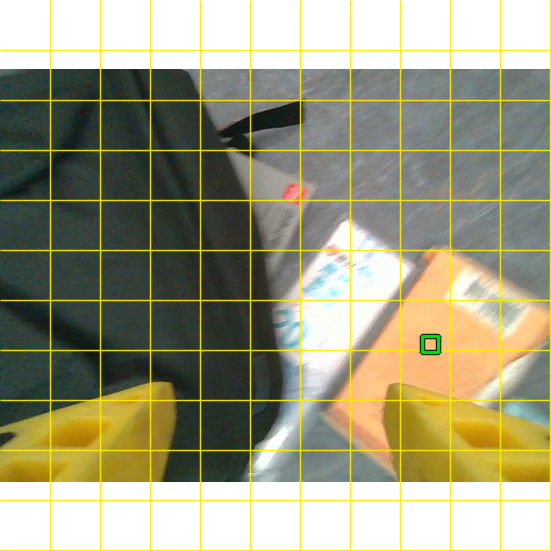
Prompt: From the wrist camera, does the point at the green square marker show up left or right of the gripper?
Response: right

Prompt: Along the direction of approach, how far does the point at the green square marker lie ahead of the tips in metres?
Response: 0.149 m

